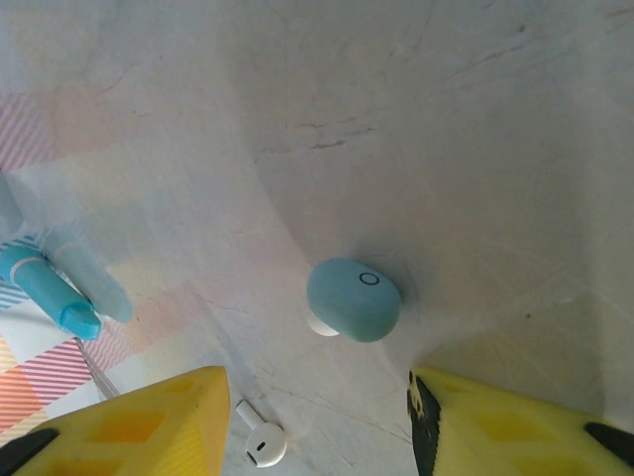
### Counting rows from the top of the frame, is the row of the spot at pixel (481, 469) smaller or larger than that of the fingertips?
larger

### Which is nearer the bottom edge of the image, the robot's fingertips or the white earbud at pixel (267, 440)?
the white earbud at pixel (267, 440)

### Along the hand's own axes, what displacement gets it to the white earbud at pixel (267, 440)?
left 1.9 centimetres, down 6.8 centimetres, forward 3.6 centimetres

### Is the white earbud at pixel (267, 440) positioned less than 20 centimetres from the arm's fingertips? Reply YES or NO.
YES

